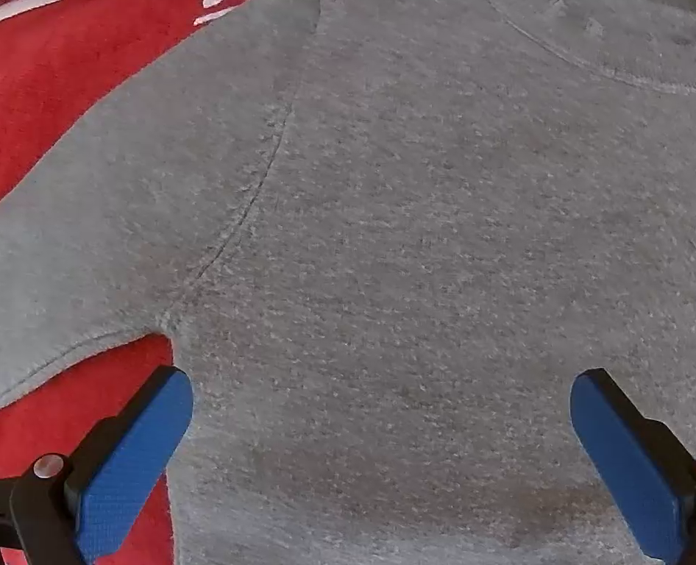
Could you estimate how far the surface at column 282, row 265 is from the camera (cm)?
18 centimeters

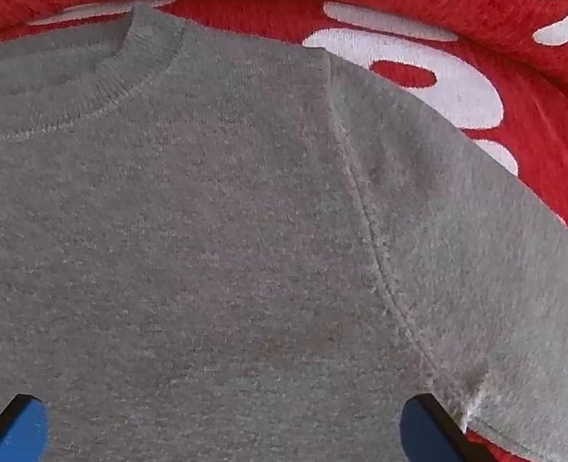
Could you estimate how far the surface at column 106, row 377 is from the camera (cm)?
16 centimeters

